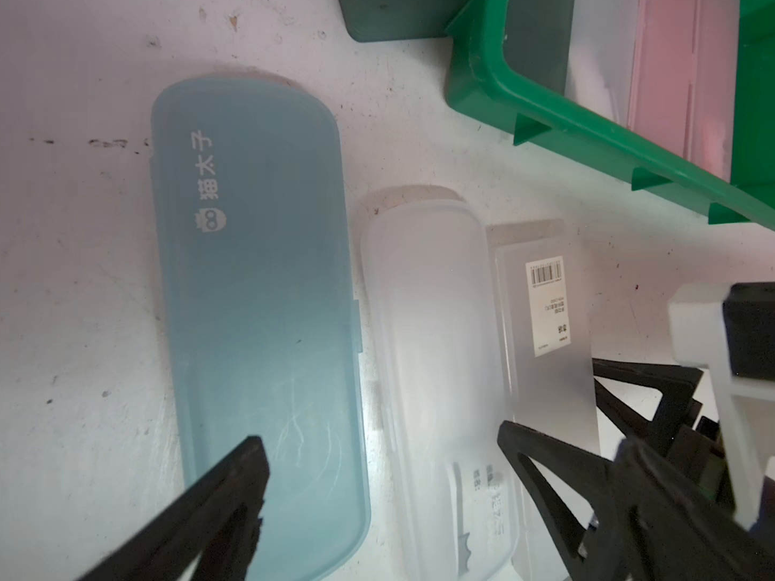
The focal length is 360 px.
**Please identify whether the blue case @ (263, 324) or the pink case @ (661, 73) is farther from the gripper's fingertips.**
The pink case.

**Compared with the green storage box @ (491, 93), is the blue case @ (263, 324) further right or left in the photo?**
Left.

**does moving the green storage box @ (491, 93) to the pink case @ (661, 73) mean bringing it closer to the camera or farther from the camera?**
Farther.

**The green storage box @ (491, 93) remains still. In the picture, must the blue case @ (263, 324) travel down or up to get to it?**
Up.

